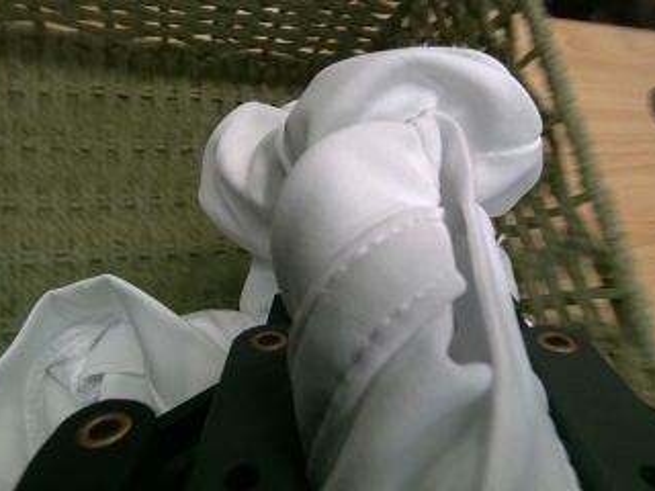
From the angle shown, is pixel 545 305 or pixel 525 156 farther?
pixel 545 305

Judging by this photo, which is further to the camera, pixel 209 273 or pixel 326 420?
pixel 209 273

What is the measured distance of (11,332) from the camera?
0.575 feet

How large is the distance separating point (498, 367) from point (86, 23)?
9.36 inches

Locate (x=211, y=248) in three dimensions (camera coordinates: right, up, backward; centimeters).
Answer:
(-5.3, -0.1, -20.8)

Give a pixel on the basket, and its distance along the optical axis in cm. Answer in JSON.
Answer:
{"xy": [66, 172], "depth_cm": 20.0}

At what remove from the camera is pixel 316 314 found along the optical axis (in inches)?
2.61

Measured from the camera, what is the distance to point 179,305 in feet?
0.64

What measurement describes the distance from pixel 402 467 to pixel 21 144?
0.21 metres

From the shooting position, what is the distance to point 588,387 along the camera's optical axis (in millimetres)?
67

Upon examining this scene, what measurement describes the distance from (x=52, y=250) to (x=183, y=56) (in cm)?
11.7

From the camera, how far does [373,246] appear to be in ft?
0.22

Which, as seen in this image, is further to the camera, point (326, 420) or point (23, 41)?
point (23, 41)

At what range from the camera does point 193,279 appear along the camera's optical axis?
7.92 inches

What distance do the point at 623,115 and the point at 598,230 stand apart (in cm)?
28.4

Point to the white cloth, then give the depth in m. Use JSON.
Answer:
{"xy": [394, 269], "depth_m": 0.065}

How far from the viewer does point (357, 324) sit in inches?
2.50

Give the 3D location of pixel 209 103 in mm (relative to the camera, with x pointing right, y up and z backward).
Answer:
(-60, 73, -230)

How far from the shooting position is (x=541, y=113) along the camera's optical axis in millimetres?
145
